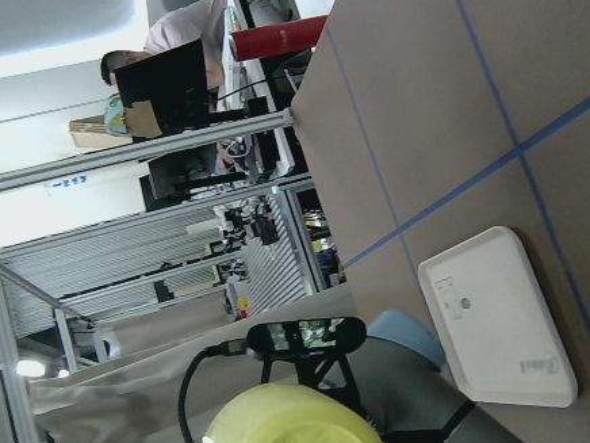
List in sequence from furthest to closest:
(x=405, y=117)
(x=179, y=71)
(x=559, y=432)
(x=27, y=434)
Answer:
(x=179, y=71), (x=27, y=434), (x=405, y=117), (x=559, y=432)

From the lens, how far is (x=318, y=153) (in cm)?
138.6

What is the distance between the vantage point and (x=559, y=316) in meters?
0.694

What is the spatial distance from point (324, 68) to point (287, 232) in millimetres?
981

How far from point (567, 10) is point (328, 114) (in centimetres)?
72.1

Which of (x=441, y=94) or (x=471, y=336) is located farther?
(x=471, y=336)

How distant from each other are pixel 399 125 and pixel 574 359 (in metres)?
0.427

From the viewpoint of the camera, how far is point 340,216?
1.366 m

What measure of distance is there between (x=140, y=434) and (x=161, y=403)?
0.105m

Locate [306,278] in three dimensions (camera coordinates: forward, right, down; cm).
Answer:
(208.9, 3.9, 19.0)

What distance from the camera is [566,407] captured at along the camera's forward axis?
2.384 feet

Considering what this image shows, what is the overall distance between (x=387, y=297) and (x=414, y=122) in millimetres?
418

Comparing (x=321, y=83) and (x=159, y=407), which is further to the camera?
(x=159, y=407)

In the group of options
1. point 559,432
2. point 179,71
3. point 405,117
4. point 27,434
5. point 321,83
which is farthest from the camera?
point 179,71

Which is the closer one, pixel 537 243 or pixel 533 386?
pixel 537 243

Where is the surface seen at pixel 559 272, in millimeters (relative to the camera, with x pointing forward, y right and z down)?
(674, 287, 56)

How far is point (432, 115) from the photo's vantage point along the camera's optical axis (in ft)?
2.782

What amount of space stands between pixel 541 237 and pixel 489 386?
0.305 metres

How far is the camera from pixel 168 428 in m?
1.851

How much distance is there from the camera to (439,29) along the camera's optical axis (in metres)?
0.774

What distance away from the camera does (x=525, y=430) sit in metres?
0.832

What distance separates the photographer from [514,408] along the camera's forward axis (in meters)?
0.845

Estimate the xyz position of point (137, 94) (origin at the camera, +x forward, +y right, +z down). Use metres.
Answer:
(2.214, -0.555, -0.449)
